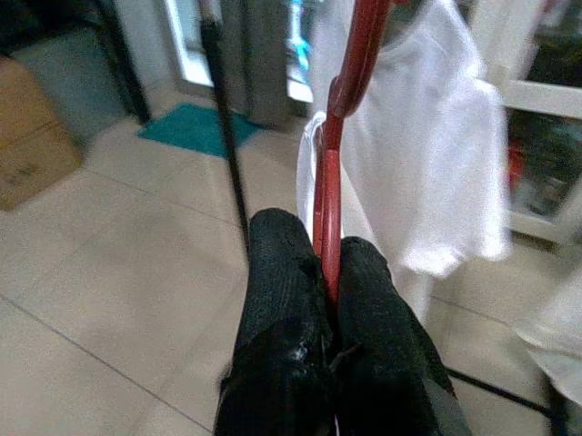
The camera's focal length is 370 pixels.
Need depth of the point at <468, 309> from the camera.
0.91 m

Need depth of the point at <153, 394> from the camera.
0.82 m

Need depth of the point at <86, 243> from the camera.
1.14 m

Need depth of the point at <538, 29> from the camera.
0.76 m

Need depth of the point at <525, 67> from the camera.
0.81 m

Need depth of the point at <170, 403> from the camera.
0.80 m

